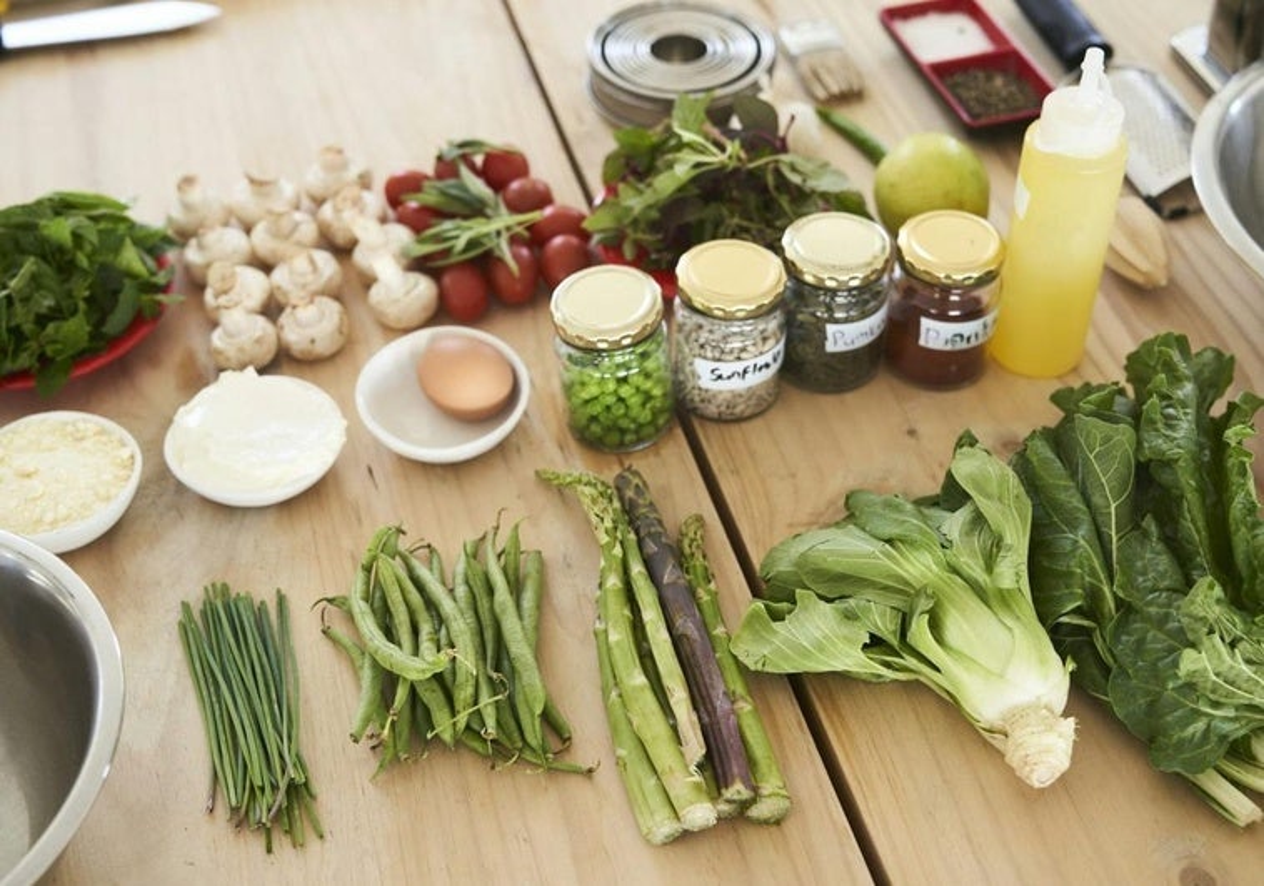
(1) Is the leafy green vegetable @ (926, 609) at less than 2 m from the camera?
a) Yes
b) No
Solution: a
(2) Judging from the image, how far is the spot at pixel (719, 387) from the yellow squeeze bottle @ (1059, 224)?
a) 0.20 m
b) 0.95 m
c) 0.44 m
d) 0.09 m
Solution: a
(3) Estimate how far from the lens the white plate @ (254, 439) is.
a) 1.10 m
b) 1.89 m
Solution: a
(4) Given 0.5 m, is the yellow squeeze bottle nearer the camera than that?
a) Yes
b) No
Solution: b
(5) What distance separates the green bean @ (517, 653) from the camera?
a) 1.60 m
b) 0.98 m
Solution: b
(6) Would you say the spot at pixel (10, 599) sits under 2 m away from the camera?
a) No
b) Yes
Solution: b
